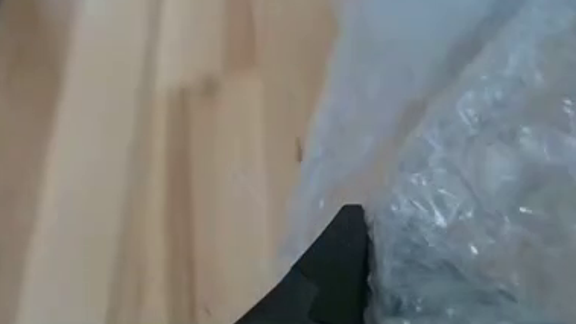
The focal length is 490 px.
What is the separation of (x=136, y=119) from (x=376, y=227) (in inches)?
5.49

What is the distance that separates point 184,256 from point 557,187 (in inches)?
4.59

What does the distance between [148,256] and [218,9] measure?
11.4 centimetres

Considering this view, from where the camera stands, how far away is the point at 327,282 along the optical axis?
69 millimetres

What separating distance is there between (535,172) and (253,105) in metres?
0.105

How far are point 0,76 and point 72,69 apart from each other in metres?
0.037

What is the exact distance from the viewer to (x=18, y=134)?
21.4 centimetres

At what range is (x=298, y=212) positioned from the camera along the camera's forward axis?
16.5cm

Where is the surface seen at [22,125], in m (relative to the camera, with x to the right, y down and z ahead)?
(-0.112, -0.016, 0.217)

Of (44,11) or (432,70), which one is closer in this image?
(432,70)

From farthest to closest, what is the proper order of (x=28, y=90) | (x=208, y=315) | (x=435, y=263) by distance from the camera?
1. (x=28, y=90)
2. (x=208, y=315)
3. (x=435, y=263)

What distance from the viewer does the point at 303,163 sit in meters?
0.174

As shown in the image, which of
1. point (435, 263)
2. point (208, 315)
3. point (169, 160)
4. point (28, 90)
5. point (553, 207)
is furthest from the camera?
point (28, 90)

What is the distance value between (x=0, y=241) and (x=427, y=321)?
0.176 metres

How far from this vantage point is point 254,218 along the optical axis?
6.63 inches

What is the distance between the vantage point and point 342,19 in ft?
0.649

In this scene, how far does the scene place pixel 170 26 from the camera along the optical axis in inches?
8.84

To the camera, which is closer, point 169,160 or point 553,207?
point 553,207

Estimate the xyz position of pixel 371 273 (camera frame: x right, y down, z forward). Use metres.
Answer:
(0.014, 0.019, 0.083)

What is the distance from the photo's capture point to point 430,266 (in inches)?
2.88

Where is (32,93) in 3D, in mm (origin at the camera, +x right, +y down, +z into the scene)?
(-112, -30, 224)

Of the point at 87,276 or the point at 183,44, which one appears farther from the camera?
the point at 183,44

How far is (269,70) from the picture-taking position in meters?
0.198
